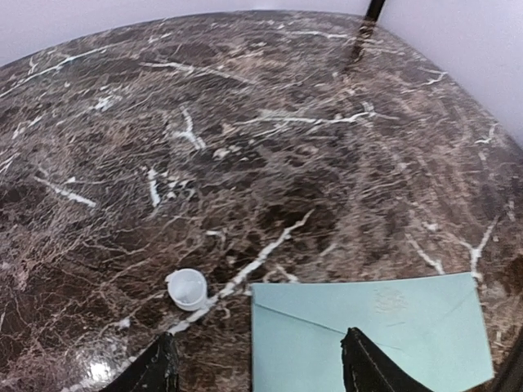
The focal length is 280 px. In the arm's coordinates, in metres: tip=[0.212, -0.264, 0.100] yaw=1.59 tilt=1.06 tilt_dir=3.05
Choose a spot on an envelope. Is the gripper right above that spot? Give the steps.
Envelope: at (423, 322)
Spot straight below the gripper: (236, 358)
Gap right in the picture ≈ 0.151 m
Gap up in the picture ≈ 0.015 m
Picture right, in the arm's axes = (cos(yaw), sin(yaw)) = (cos(1.59), sin(1.59)) = (-0.019, 1.000)
Picture up, in the arm's axes = (-sin(yaw), cos(yaw)) = (-1.000, -0.019)
Move = gap right * picture right + gap up * picture up = 0.151 * (-0.019, 1.000) + 0.015 * (-1.000, -0.019) = (-0.018, 0.151) m
New position = tip + move = (0.212, -0.264) + (-0.018, 0.151) = (0.194, -0.113) m
Length of the move = sqrt((-0.018)^2 + 0.151^2) = 0.152 m
Lined up (within 0.02 m)? 0.152 >= 0.02, so no
